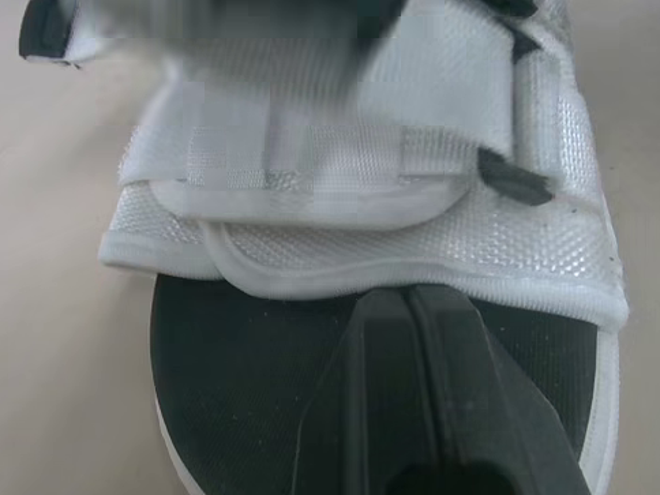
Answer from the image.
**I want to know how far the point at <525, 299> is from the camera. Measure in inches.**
3.7 in

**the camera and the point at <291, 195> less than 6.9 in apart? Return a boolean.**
true

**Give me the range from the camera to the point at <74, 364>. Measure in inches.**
4.9 in

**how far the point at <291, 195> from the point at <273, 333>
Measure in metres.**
0.027 m

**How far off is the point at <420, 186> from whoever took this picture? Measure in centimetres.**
9.9 cm

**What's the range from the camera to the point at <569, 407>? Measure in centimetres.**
8.8 cm

